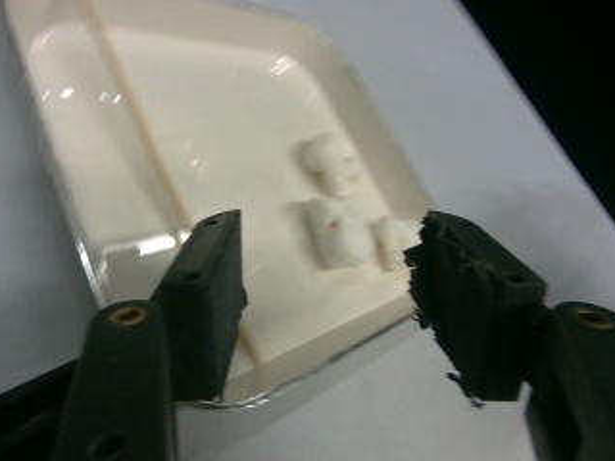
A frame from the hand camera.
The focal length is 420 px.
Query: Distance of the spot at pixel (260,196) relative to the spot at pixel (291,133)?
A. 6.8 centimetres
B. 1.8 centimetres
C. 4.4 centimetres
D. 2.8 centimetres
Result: C
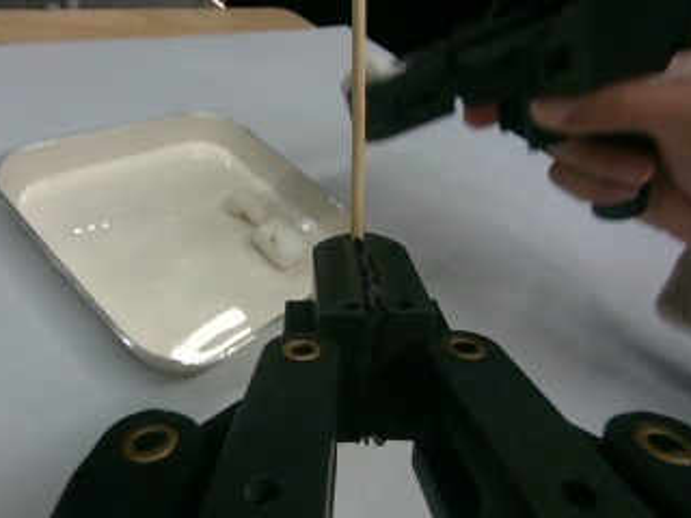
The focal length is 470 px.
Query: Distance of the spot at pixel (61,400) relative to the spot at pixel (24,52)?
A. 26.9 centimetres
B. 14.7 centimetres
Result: A
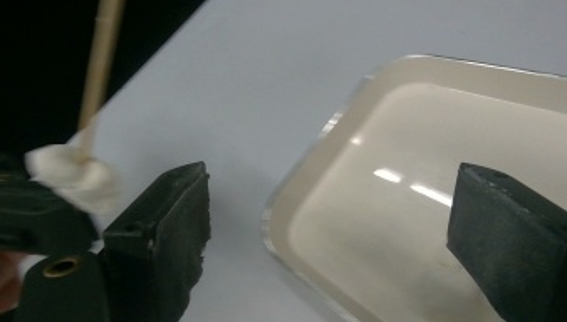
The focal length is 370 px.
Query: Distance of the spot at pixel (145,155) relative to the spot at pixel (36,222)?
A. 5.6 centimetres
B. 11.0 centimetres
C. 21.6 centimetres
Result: C
